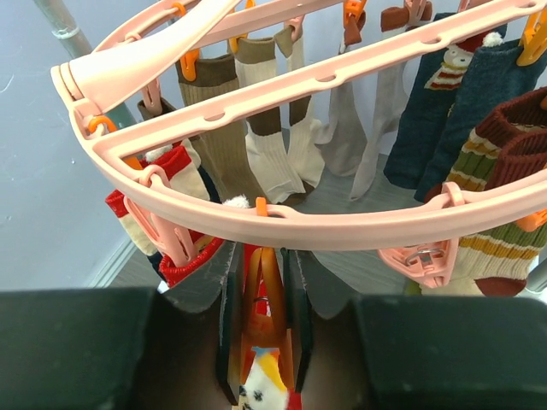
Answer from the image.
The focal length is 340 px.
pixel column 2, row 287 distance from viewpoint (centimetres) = 48.0
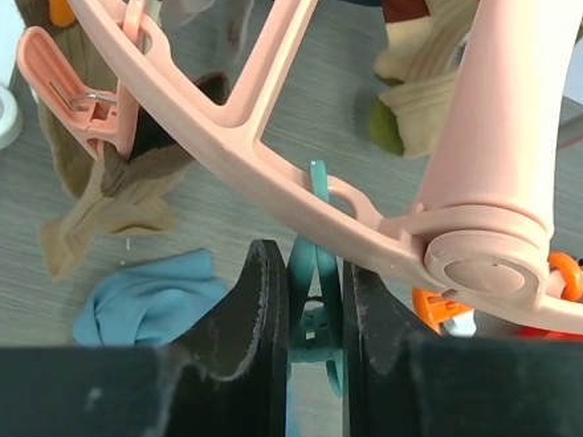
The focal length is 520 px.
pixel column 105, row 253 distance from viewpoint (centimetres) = 48.0
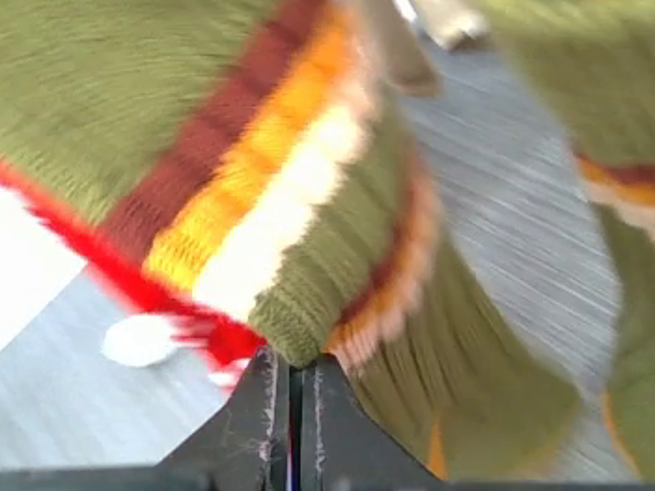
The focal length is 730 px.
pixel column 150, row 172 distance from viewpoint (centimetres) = 12.7
